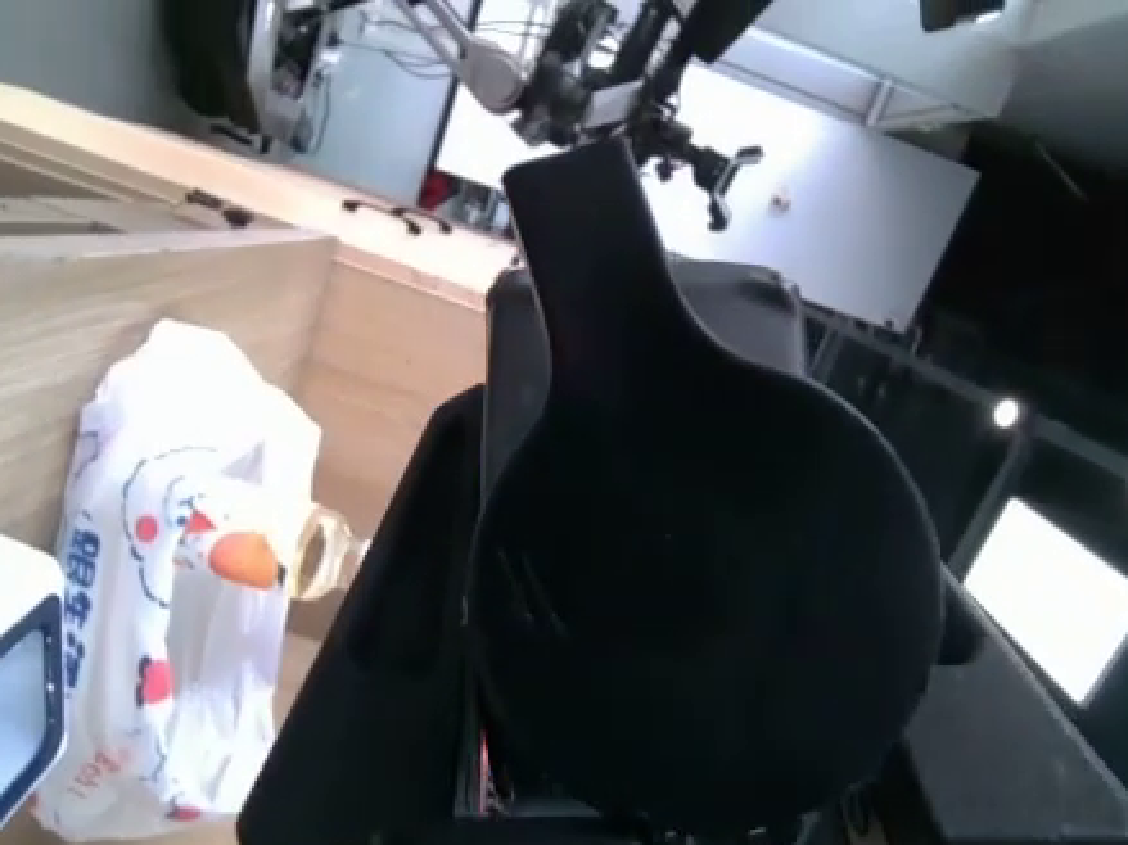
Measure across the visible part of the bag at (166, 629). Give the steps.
Physical size: about 32.7 cm
Opposite edges: (134, 836), (213, 333)
Size in pixels = sqrt((213 - 134)^2 + (836 - 333)^2) = 509 px
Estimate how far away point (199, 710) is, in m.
0.645
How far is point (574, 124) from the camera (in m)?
1.822
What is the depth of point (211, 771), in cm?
60.4
